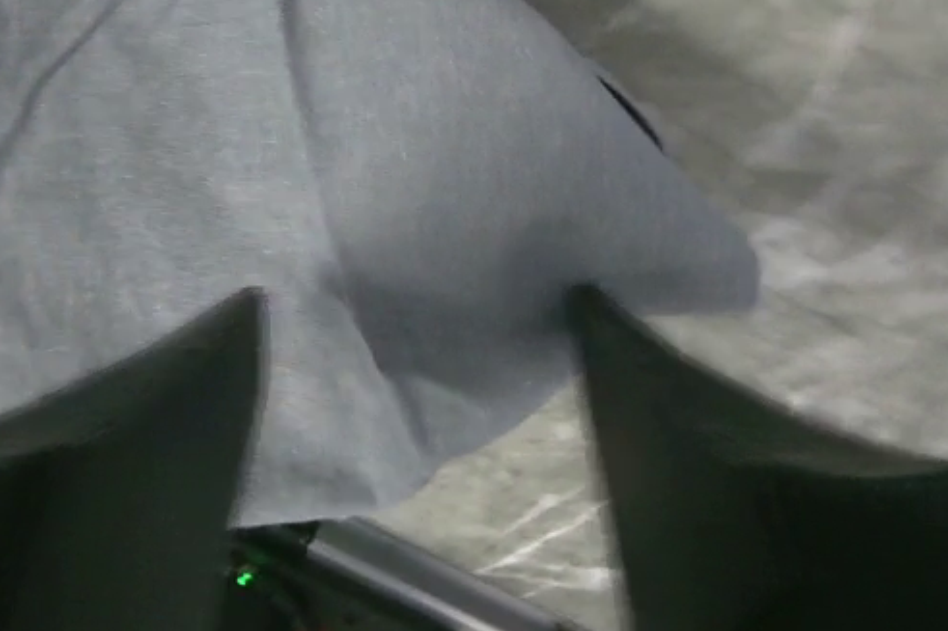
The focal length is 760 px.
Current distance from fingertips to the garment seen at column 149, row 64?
I estimate 107mm.
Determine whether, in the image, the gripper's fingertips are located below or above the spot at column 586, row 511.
The gripper's fingertips appear above the spot at column 586, row 511 in the image.
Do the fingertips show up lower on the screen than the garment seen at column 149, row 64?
Yes.
